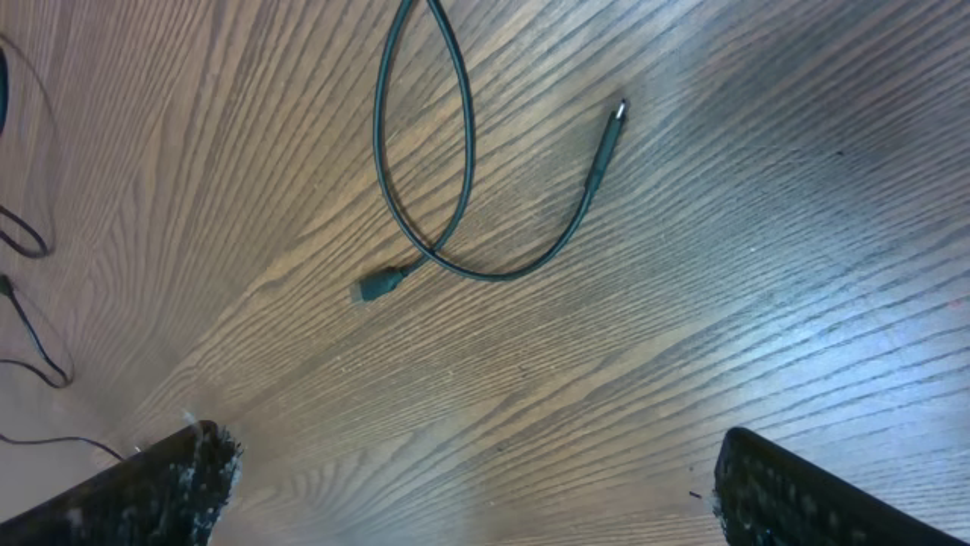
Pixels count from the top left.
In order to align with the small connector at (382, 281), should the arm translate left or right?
left
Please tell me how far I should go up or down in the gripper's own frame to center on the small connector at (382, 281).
down by 64 mm
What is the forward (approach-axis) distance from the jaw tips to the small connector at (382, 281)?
209 mm
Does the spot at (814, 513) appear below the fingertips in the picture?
yes
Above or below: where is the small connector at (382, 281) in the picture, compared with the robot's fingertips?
above
